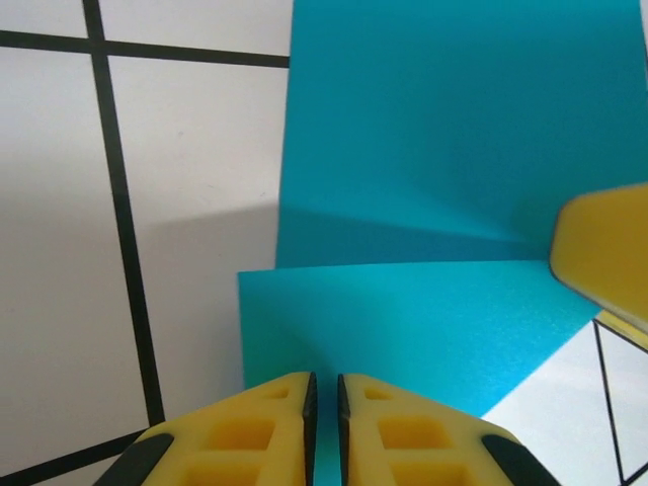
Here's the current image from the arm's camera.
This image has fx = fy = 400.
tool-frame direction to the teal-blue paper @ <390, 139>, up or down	up
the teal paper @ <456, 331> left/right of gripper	right
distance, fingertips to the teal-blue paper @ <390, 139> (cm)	8.4
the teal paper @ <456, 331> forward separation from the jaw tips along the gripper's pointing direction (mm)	24
